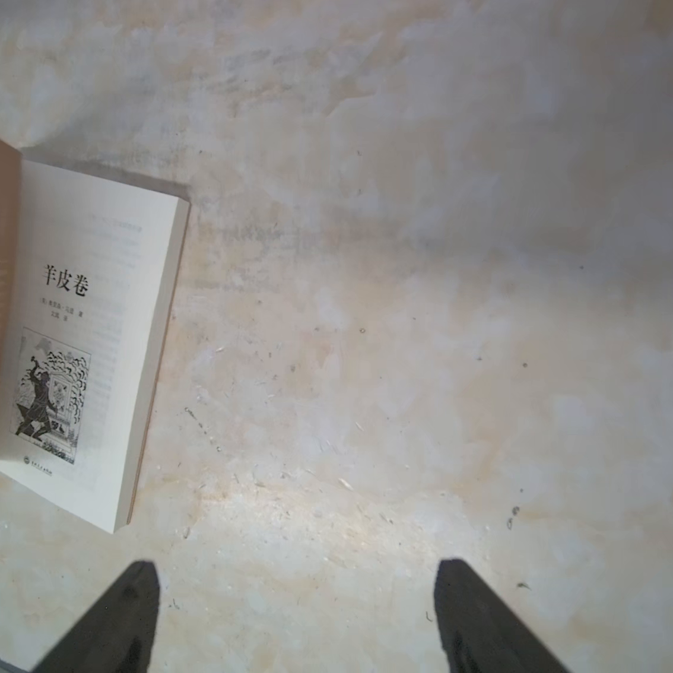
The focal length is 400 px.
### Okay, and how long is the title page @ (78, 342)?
It's about 0.219m long.

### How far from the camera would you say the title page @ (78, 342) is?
I'd say 0.276m.

